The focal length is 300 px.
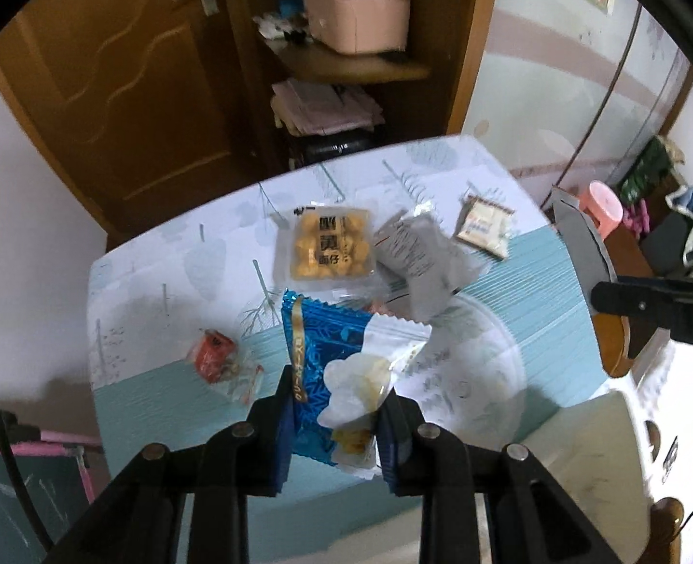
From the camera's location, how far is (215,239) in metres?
0.343

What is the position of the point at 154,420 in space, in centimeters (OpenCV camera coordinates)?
(-20.3, 14.4, 24.1)

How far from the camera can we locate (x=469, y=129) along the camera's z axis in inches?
25.21

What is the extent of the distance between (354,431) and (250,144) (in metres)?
1.292

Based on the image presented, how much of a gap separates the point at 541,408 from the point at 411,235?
23.6cm

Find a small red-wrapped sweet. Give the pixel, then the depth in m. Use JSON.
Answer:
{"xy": [214, 354], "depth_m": 0.248}

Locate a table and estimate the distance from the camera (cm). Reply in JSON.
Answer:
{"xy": [148, 282], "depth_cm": 31.5}

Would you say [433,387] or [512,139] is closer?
[433,387]

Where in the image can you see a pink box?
[356, 16]

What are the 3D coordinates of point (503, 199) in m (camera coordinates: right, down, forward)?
(0.232, -0.124, 0.382)

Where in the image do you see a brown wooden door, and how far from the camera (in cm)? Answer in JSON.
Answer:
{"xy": [115, 93], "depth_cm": 63.7}

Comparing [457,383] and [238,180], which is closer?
[457,383]

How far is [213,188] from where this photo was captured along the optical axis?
124.5 centimetres

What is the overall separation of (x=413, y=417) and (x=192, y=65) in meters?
1.155

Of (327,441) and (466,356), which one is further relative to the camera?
(466,356)

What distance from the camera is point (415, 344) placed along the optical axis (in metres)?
0.092

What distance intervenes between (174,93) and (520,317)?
118.6 cm

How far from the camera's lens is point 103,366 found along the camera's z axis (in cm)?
26.2

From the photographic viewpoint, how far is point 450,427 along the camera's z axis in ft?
0.812

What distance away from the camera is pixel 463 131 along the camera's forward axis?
64.1 centimetres

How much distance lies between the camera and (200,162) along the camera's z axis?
1.091 m
